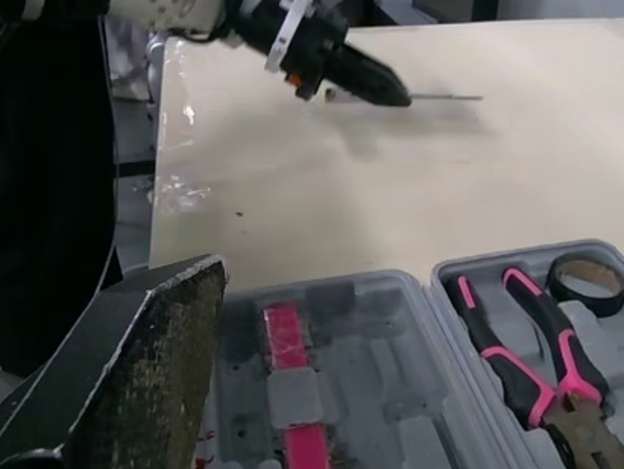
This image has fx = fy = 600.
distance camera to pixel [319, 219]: 41.3 centimeters
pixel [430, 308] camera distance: 30.7 centimeters
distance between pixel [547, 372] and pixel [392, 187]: 19.8 centimeters
